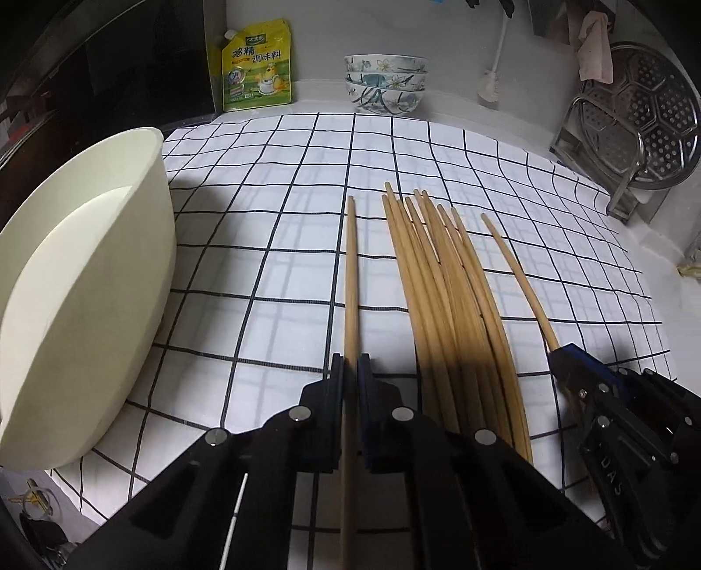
What depth would a depth sensor at the camera report for the point at (171, 101)? Measure in m.
Answer:
Approx. 0.299 m
Which object lies further away from the lens, the point at (302, 506) or the point at (181, 104)?
Answer:
The point at (181, 104)
If you measured from the camera, would the point at (285, 287) or the point at (382, 104) be closer?
Answer:
The point at (285, 287)
Give the depth of the point at (571, 308) relative to the camera. Measure in m.
Answer:
Approx. 0.160 m
Give me the range from the camera to the point at (265, 390). Measure in m.
Answer:
Approx. 0.119 m
Using depth, how far is the point at (265, 390) from the point at (571, 308)? Measure in m.
Answer:
Approx. 0.224 m
The point at (285, 287) and the point at (181, 104): distance? Measure in m.
Answer:
Approx. 0.444 m
